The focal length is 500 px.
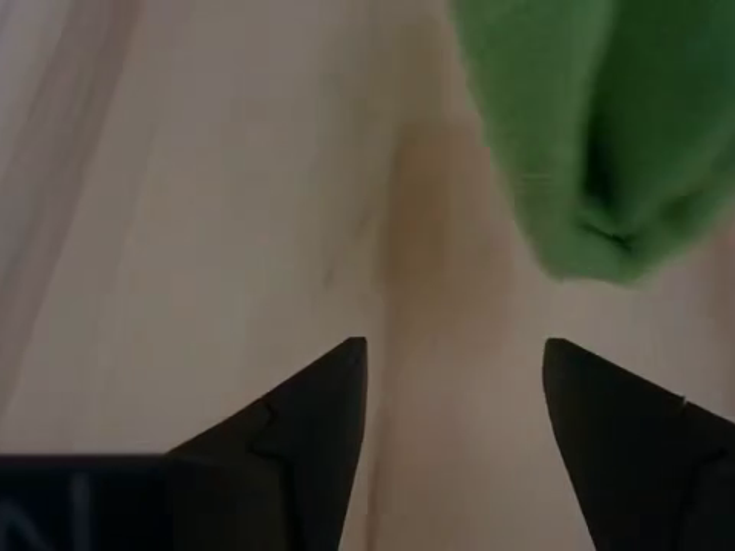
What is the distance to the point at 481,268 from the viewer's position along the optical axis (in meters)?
0.178

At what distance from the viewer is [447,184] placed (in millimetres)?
189

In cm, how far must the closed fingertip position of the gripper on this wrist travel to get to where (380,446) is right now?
6.3

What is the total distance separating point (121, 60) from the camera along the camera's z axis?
0.201 metres

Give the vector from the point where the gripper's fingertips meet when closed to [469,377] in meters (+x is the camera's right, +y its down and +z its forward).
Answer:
(0.013, 0.014, 0.058)

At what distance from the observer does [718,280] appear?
0.180 m

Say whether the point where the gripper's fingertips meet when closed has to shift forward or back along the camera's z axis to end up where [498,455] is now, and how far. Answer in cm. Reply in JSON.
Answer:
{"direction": "forward", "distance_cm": 5.0}

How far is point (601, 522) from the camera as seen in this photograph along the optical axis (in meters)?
0.079

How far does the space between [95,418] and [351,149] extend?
4.89 inches

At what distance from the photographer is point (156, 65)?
202 mm

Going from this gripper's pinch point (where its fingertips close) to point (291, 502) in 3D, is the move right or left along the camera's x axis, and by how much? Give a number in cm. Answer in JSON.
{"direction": "left", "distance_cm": 3.1}

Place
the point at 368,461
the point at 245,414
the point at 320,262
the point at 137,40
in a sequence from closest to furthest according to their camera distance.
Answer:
1. the point at 245,414
2. the point at 368,461
3. the point at 320,262
4. the point at 137,40

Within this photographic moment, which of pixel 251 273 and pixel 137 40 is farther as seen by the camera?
pixel 137 40

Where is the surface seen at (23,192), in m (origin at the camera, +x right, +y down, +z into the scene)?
(-0.117, -0.029, 0.182)

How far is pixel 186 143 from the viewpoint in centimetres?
19.1

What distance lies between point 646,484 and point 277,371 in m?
0.120

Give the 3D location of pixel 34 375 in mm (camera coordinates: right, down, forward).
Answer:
(-102, 31, 162)

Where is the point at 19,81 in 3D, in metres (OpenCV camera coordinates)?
(-0.128, -0.071, 0.196)

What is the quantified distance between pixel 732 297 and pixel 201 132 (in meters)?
0.213

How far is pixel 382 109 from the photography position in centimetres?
19.9

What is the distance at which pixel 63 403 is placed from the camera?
0.160 m

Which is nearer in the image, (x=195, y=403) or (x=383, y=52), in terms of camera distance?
(x=195, y=403)

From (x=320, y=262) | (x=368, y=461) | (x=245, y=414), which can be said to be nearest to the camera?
(x=245, y=414)

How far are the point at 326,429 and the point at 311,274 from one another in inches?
4.10

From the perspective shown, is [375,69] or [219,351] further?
[375,69]

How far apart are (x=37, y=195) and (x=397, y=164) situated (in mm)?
126

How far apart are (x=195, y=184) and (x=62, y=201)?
4.4 cm
